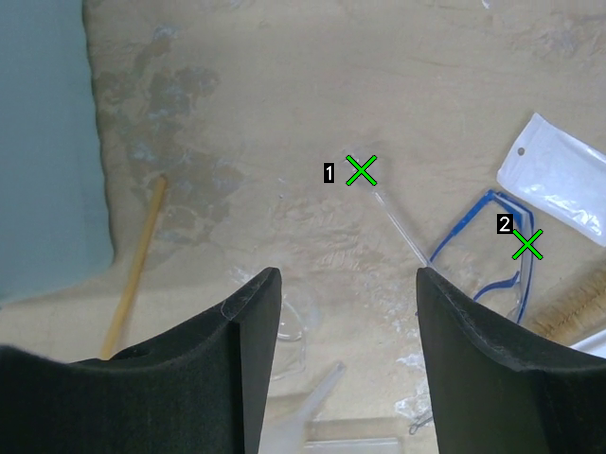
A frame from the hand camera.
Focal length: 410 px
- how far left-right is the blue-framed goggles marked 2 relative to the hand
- Roughly 5 inches right.
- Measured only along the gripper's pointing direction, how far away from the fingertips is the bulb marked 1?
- About 6 inches, forward only.
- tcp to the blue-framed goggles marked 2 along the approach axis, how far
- 4 inches forward.
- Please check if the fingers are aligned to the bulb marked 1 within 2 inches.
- no
